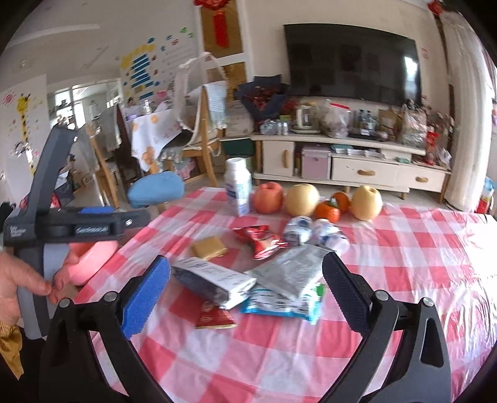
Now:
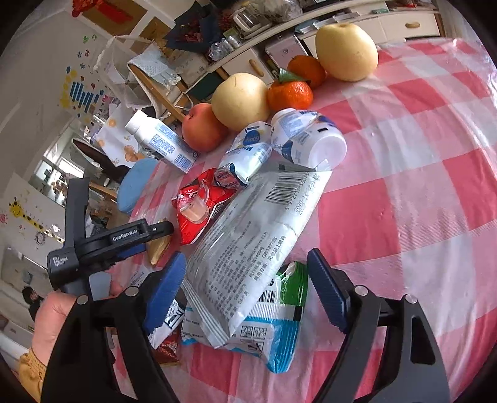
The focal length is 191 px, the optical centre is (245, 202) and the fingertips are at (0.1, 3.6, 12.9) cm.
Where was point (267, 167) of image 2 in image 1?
[309, 242]
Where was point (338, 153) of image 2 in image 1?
[344, 249]
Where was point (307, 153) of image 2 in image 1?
[334, 244]
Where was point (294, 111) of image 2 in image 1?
[330, 222]
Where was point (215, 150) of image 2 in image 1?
[267, 215]
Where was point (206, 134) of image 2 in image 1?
[271, 205]
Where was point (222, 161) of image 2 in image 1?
[291, 227]
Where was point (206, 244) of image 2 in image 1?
[278, 262]
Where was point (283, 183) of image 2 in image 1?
[321, 251]
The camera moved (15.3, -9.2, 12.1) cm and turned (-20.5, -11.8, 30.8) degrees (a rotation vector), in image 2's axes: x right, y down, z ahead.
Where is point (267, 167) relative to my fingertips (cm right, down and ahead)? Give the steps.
Match in image 1: (309, 242)
Lens distortion: too large to triangulate
Depth ≈ 17.4 cm
Right of the camera = (x - centre x) * depth / focal length = (267 - 245) * 17.4 / 191 = 2.0 cm
Down from the camera = (y - centre y) * depth / focal length = (167 - 202) * 17.4 / 191 = -3.2 cm
From the fingertips = (right, down, depth) - fingertips = (2.0, -3.2, 17.4) - (0.1, 3.6, 12.9) = (1.9, -6.8, 4.5) cm
Between the fingers? no
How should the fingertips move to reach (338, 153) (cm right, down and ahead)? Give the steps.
Match in image 1: (344, 249)
Lens distortion: too large to triangulate
Depth ≈ 12.8 cm
Right of the camera ≈ 7.0 cm
Down from the camera ≈ -3.7 cm
From the fingertips = (right, down, depth) - fingertips = (7.0, -3.7, 12.8) - (0.1, 3.6, 12.9) = (6.9, -7.3, -0.1) cm
Between the fingers? no
